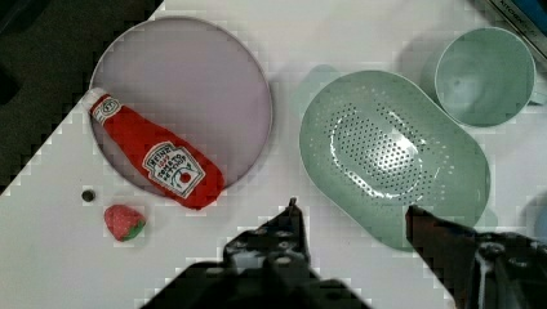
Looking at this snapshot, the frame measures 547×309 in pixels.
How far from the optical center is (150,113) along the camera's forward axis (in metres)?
0.560

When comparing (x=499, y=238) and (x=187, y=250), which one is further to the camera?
(x=187, y=250)

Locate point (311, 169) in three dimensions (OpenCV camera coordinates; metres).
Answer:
(0.042, 0.024, 0.525)

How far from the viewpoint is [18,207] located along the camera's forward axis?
0.565 metres

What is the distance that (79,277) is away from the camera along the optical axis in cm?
56.4

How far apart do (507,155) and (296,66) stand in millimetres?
337

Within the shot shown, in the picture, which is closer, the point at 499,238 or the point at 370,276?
the point at 499,238

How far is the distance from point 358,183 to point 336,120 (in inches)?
3.61

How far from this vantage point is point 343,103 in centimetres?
52.9

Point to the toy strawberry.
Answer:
(123, 223)

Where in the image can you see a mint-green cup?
[484, 74]

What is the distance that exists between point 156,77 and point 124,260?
264 mm

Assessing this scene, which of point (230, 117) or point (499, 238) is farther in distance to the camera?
point (230, 117)

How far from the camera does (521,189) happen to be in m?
0.585

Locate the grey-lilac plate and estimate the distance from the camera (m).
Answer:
[187,77], 0.564 m

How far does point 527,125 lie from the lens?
0.588 metres

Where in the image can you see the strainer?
(394,157)

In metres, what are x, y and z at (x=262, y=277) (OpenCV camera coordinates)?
(-0.005, 0.034, 0.105)

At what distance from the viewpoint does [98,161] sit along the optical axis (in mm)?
570

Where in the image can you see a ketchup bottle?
(158,160)

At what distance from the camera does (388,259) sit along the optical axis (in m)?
0.575

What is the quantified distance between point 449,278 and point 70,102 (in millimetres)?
1447
